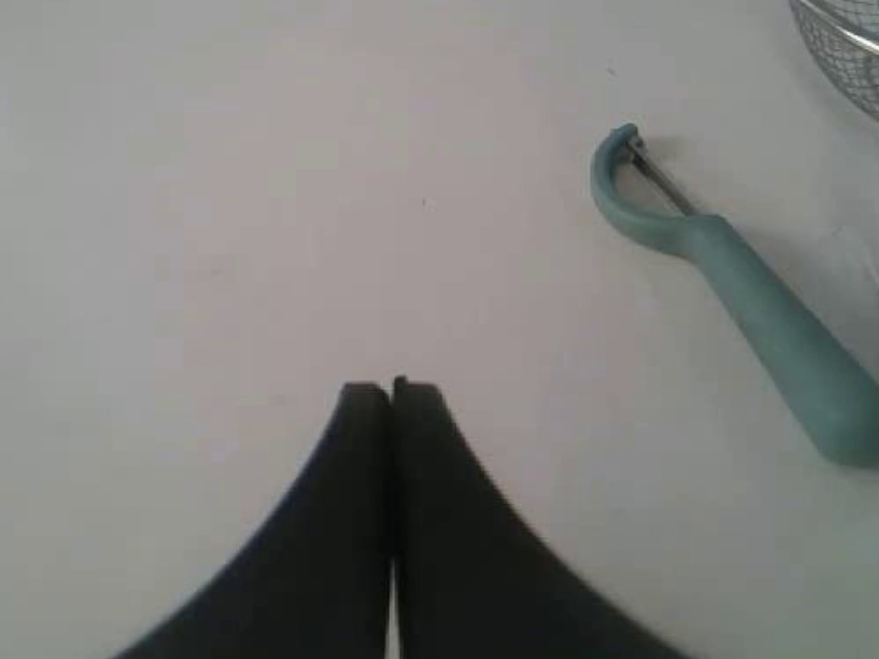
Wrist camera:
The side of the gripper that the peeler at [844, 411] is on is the right.
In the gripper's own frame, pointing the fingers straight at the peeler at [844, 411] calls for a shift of 0.128 m to the right and 0.065 m down.
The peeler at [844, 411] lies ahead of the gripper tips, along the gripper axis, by 0.108 m.
